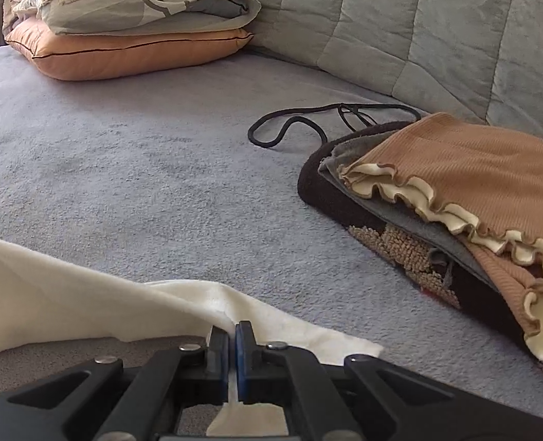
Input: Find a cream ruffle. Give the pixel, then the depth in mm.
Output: (460, 215), 217 mm
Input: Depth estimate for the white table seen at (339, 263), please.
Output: No white table visible
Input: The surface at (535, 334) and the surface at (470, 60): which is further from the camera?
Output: The surface at (470, 60)
